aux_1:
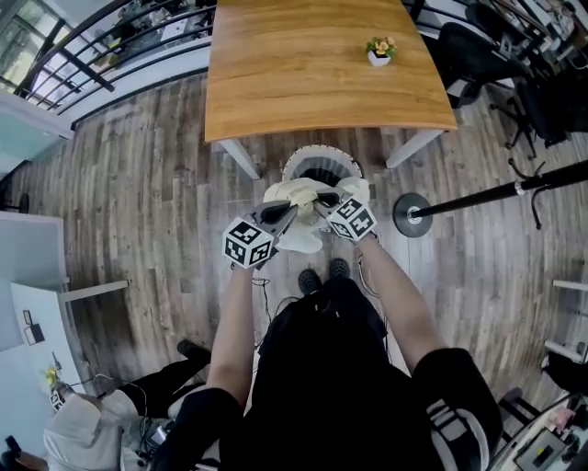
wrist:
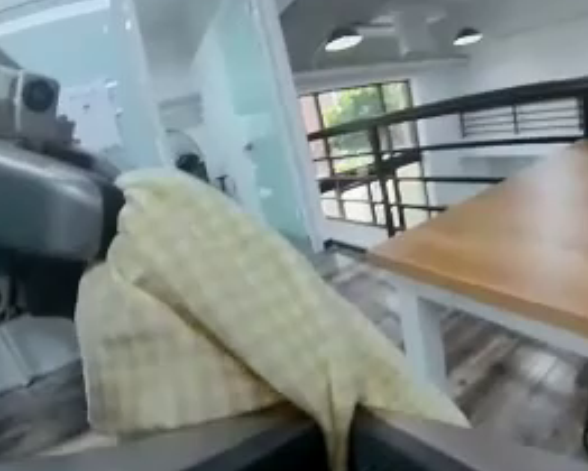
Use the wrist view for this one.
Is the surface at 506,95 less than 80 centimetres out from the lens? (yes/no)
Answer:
no
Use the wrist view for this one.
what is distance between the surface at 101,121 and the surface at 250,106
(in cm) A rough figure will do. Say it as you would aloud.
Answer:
one hundred thirty-nine centimetres
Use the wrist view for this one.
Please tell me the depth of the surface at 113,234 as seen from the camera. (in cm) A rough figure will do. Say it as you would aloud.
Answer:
ten centimetres
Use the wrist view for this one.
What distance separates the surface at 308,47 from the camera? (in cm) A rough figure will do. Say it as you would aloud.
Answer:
four hundred fifty-three centimetres
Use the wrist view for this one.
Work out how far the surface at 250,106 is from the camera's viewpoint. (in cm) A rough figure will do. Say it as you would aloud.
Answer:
three hundred seven centimetres
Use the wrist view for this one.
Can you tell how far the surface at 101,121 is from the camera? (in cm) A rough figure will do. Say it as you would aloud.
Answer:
two hundred nine centimetres
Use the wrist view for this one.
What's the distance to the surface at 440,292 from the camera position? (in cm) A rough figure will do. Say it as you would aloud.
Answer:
forty-three centimetres
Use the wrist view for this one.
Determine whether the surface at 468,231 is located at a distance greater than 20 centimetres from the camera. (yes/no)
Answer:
yes
